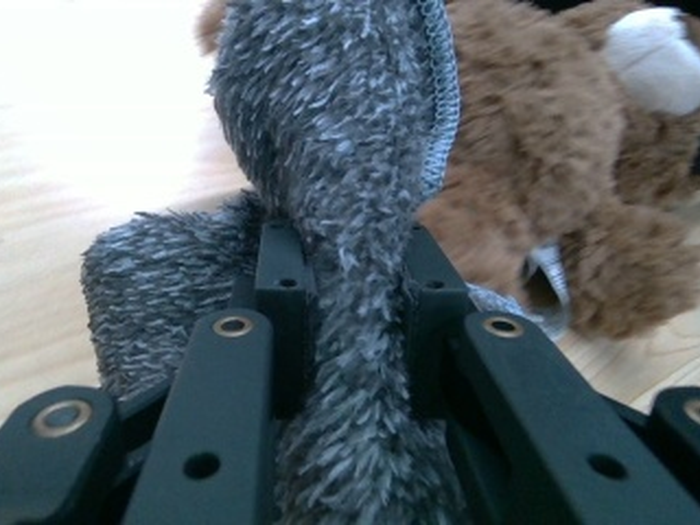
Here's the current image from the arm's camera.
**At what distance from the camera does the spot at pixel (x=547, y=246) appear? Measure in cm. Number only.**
24.0

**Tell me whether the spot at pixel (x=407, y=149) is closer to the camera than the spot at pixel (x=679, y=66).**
Yes

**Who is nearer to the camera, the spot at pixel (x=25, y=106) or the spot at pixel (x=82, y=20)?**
spot at pixel (x=25, y=106)

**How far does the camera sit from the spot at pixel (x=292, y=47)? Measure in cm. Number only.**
9.8

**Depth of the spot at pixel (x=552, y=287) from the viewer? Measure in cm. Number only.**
27.3

